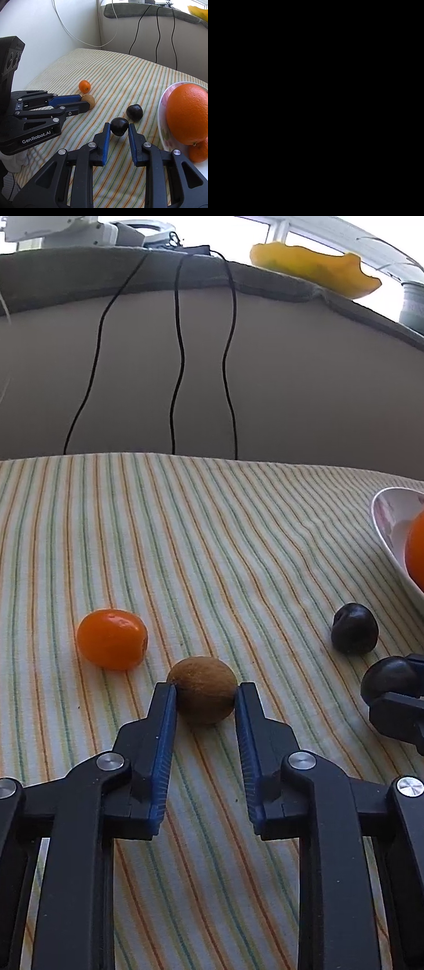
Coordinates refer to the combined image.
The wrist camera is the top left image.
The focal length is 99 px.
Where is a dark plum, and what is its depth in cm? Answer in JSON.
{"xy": [119, 128], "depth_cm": 11.2}
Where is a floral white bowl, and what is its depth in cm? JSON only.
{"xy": [161, 127], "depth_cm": 10.3}
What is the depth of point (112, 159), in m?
0.107
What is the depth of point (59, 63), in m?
0.275
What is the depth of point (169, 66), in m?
0.382
